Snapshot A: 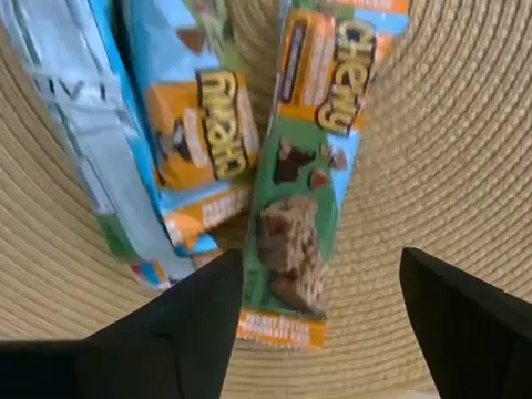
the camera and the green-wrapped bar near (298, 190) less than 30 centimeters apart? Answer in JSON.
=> {"estimate": true}
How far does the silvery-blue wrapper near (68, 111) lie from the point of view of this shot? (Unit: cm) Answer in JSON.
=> {"estimate_cm": 10.4}
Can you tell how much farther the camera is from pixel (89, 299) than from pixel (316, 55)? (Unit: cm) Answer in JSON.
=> {"estimate_cm": 4.6}
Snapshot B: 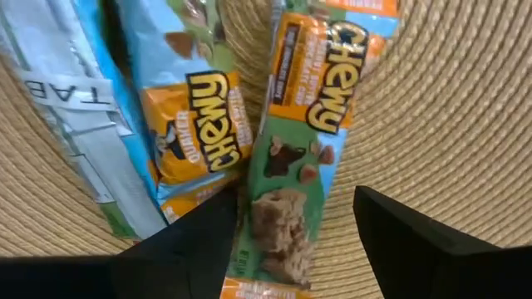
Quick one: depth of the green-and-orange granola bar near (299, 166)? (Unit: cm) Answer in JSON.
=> {"estimate_cm": 9.1}
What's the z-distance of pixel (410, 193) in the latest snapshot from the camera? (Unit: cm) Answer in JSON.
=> {"estimate_cm": 11.8}
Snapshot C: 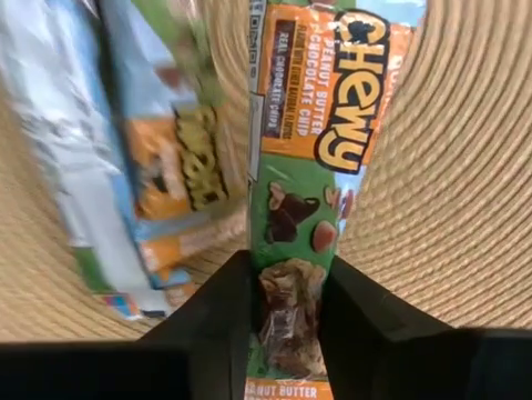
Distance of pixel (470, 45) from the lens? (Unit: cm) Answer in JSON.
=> {"estimate_cm": 11.9}
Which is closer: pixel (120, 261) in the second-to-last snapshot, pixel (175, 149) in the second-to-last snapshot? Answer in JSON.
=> {"estimate": "pixel (120, 261) in the second-to-last snapshot"}
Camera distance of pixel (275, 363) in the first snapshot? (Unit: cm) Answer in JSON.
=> {"estimate_cm": 16.3}
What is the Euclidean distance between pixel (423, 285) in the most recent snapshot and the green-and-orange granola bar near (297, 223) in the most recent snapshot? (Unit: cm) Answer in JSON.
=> {"estimate_cm": 8.3}
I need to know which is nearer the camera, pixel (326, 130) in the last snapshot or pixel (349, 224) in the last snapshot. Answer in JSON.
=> {"estimate": "pixel (326, 130) in the last snapshot"}
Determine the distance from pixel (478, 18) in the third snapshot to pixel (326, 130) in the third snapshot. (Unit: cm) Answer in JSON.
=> {"estimate_cm": 7.8}
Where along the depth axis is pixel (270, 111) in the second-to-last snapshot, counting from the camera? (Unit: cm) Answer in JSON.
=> {"estimate_cm": 8.5}
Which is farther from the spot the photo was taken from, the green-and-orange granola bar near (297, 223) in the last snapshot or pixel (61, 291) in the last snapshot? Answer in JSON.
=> {"estimate": "pixel (61, 291) in the last snapshot"}
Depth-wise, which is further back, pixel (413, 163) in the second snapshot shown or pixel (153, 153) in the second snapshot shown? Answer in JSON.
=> {"estimate": "pixel (413, 163) in the second snapshot shown"}
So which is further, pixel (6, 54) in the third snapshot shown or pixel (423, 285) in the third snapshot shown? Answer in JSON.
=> {"estimate": "pixel (423, 285) in the third snapshot shown"}
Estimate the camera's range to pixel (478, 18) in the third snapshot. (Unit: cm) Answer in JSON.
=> {"estimate_cm": 11.7}
